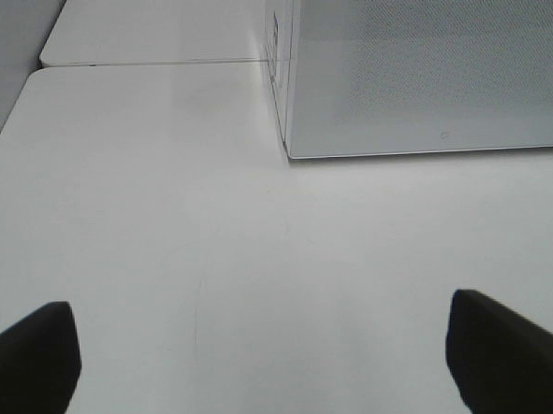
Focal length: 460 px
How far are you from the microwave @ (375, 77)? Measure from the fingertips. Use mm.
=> around 399 mm
